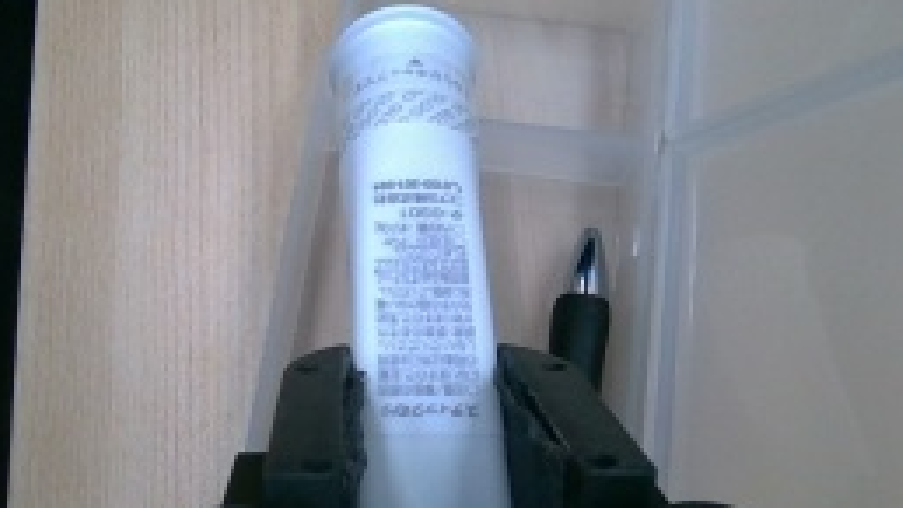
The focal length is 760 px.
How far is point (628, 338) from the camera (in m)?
0.16
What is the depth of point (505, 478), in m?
0.09
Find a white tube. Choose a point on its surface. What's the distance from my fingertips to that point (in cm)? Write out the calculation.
Where the fingertips would meet: at (419, 397), depth ≈ 11.2 cm
White tube: at (435, 485), depth ≈ 9.0 cm
Forward = object depth - fingertip depth = 9.0 - 11.2 = -2.2 cm
Right of the fingertips ≈ 0.0 cm
Down from the fingertips ≈ 0.9 cm
Total distance = √(forward² + right² + down²) = √((-2.2)² + 0.0² + 0.9²) = 2.4 cm
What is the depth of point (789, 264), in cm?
16.4
